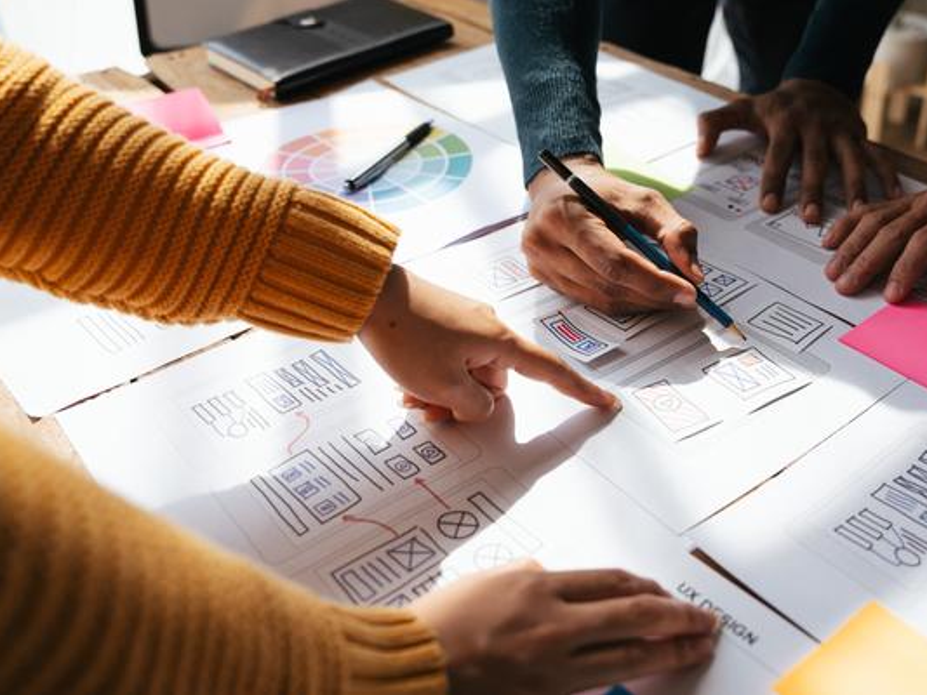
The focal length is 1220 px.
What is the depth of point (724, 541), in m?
0.544
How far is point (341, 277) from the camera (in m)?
0.602
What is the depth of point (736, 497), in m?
0.564
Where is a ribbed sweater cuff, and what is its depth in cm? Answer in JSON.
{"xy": [322, 270], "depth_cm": 59.9}
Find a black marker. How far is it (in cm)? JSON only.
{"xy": [390, 157], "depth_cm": 84.0}
